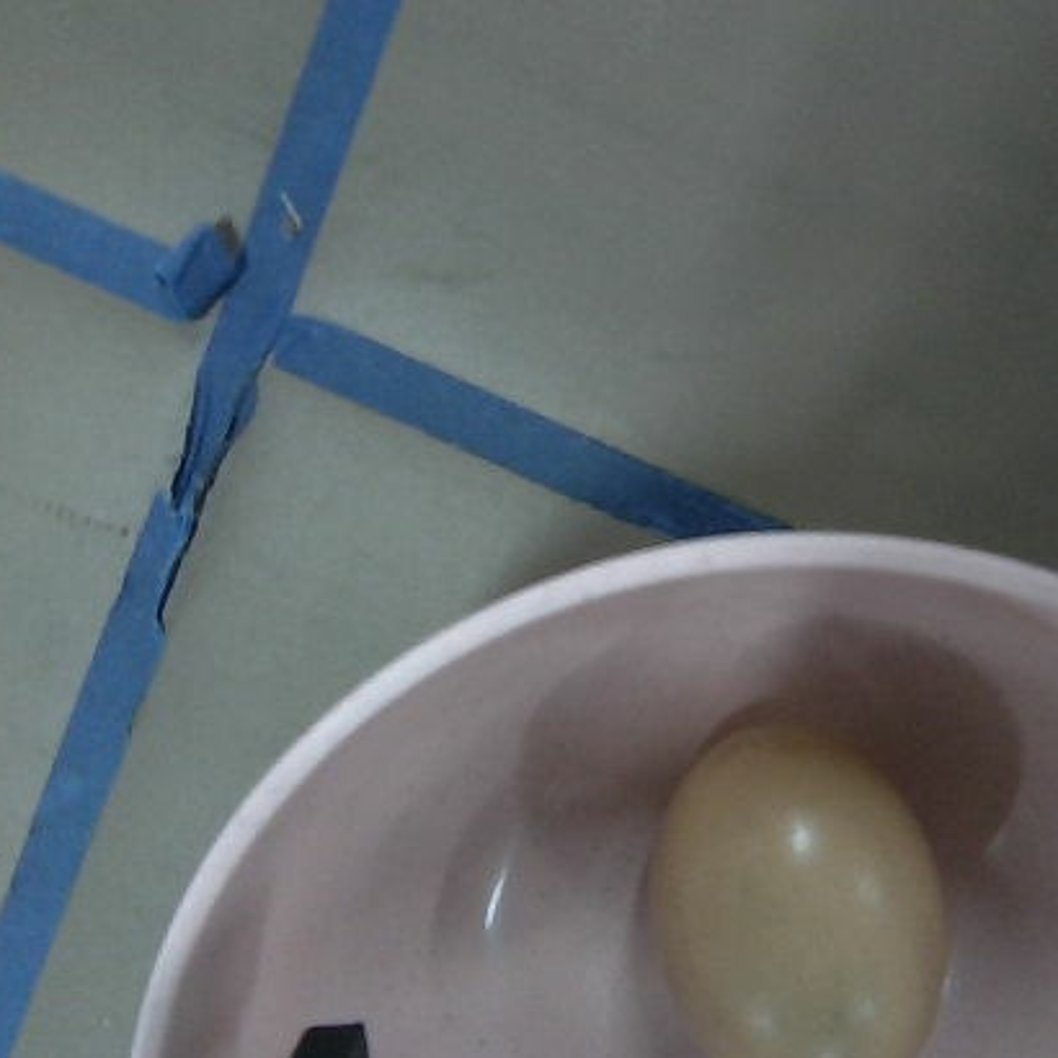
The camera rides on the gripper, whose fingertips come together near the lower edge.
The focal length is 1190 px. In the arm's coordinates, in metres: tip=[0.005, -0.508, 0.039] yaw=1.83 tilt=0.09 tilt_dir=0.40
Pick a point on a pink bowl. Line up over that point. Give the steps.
Pink bowl: pixel (429, 878)
Spot straight below the gripper: (723, 1032)
Gap right in the image ~ -0.043 m
Gap up in the image ~ 0.016 m
Image right, in the arm's axes = (cos(yaw), sin(yaw)) = (cos(1.83), sin(1.83)) = (-0.256, 0.967)
Image up, in the arm's axes = (-sin(yaw), cos(yaw)) = (-0.967, -0.256)
Move = gap right * image right + gap up * image up = -0.043 * (-0.256, 0.967) + 0.016 * (-0.967, -0.256) = (-0.004, -0.046) m
Target = tip + move = (0.005, -0.508) + (-0.004, -0.046) = (0.001, -0.554) m
Distance to move = sqrt((-0.004)**2 + (-0.046)**2) = 0.046 m
Lined up to begin with (within 0.02 m)? 0.046 >= 0.02, so no
